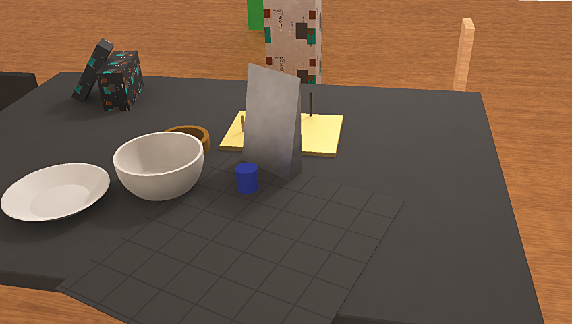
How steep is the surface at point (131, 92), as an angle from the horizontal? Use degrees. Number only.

90

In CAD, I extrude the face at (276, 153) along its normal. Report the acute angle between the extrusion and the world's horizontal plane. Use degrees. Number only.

11

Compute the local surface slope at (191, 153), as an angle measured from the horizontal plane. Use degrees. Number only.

73

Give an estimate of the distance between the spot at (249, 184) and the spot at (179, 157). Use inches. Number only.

6.2

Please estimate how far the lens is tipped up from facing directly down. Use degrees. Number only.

59

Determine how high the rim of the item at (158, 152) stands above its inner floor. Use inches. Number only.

2.2

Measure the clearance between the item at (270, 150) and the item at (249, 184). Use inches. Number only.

1.6

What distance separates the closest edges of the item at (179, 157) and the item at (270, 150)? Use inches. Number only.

3.1

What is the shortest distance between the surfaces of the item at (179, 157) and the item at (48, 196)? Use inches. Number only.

0.7

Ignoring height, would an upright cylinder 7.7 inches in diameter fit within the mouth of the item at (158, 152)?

No

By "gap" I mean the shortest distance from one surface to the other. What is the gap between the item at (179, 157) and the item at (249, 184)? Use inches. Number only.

2.2

